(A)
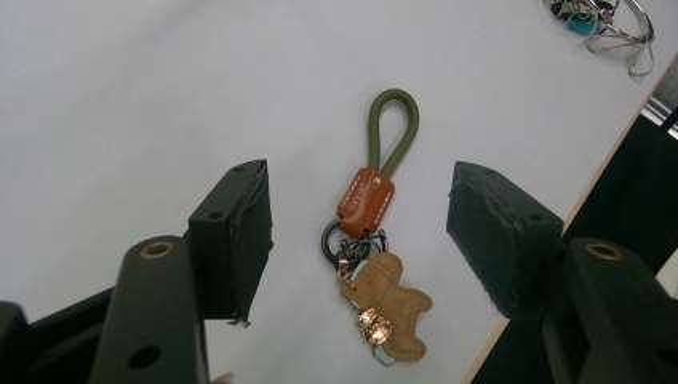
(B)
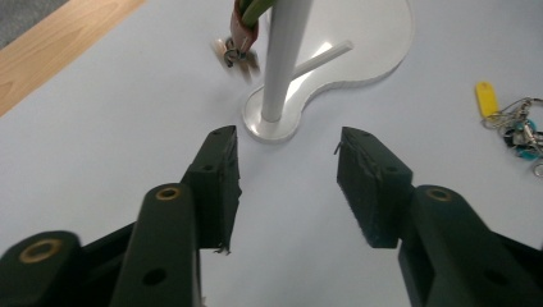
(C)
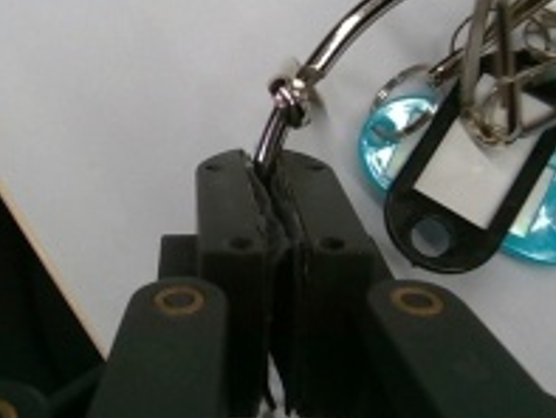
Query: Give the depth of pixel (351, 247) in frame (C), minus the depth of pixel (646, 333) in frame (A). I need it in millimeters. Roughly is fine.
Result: 29 mm.
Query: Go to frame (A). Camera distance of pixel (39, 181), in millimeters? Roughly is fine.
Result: 185 mm.
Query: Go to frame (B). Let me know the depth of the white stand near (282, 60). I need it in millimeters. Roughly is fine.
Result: 174 mm.
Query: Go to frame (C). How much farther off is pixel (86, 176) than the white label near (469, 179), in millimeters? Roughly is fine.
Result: 32 mm.
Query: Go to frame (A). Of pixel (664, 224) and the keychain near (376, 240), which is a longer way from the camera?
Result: Pixel (664, 224).
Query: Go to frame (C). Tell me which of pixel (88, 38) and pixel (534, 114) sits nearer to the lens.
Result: Pixel (534, 114).
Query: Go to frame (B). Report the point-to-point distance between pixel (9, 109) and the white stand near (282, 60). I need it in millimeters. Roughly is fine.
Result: 281 mm.
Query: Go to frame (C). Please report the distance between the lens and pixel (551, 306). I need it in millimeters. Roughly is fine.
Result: 125 mm.
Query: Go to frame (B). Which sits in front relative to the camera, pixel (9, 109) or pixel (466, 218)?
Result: Pixel (466, 218).
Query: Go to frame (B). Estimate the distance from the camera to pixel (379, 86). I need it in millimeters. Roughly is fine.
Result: 307 mm.
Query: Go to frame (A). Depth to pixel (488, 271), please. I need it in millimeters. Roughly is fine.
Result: 89 mm.
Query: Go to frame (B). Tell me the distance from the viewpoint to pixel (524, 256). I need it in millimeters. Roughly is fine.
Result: 64 mm.
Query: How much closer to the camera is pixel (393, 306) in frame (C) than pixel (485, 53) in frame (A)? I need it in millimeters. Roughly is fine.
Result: 191 mm.
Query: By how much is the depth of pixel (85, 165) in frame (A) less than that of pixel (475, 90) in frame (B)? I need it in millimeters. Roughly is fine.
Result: 121 mm.
